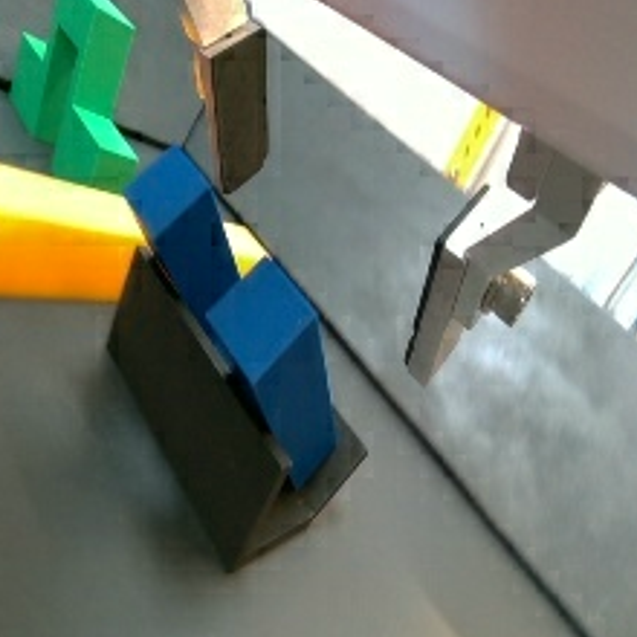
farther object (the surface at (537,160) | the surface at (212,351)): the surface at (212,351)
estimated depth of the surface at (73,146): 319 millimetres
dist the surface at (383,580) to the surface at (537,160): 198 millimetres
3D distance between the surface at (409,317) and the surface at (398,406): 71 millimetres
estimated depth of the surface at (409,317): 434 millimetres
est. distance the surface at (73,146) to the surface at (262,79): 235 millimetres
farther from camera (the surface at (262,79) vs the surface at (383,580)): the surface at (383,580)
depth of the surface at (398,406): 398 millimetres
